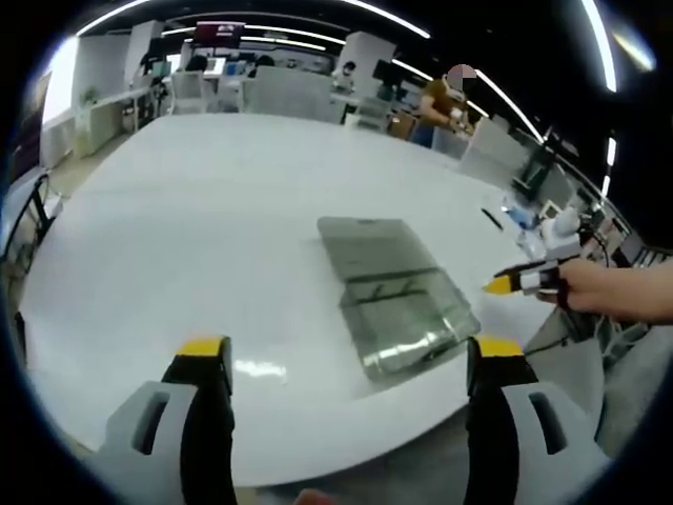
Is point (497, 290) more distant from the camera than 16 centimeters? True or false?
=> true
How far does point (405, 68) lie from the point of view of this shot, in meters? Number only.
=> 3.625
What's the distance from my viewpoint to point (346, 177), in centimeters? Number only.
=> 56.7
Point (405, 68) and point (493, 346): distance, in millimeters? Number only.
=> 5376
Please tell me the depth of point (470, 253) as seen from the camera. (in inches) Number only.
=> 18.7
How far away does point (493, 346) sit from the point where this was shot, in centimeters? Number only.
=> 7.7
